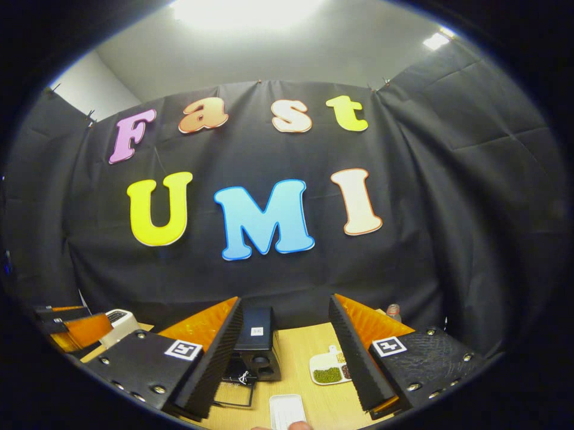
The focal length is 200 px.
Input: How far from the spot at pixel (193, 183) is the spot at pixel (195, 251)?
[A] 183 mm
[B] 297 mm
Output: [B]
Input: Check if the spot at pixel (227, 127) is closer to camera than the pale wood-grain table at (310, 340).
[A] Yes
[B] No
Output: [B]
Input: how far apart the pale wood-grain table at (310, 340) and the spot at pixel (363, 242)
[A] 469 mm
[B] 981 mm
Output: [A]
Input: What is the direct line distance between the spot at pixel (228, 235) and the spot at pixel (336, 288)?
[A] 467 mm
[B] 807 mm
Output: [A]
